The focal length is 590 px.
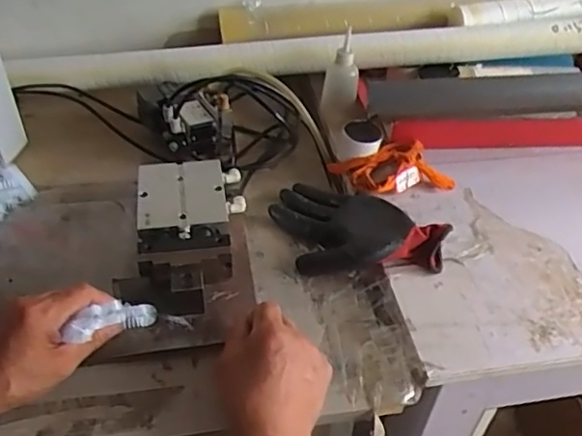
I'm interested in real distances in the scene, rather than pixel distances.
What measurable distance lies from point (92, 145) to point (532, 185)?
609mm

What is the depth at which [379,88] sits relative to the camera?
761 mm

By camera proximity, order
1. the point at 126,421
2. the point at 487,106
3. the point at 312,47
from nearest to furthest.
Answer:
the point at 126,421 < the point at 487,106 < the point at 312,47

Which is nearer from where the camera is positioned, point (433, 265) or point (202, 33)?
point (433, 265)

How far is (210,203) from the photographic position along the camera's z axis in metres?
0.67

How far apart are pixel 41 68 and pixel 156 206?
0.34 metres

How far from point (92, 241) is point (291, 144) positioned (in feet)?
0.94

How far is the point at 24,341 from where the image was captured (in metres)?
0.48

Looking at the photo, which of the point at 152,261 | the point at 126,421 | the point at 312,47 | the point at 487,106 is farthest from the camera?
the point at 312,47

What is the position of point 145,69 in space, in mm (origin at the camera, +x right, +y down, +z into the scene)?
(-205, -208, 834)

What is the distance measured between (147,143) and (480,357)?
1.655ft

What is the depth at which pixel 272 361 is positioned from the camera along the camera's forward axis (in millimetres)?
487

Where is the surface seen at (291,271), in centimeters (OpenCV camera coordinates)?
(0.1, 6.0, 66.0)

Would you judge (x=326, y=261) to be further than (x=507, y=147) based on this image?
No

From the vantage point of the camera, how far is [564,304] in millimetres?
616

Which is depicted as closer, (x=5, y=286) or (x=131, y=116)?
(x=5, y=286)

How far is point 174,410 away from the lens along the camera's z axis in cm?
53.0

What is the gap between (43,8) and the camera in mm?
896

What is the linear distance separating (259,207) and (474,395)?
328 millimetres

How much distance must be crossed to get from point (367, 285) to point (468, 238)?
5.59 inches

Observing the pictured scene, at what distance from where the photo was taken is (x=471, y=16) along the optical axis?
3.013ft

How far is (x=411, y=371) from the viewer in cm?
55.4

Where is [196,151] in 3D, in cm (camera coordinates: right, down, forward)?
(-12.5, -8.7, 78.5)
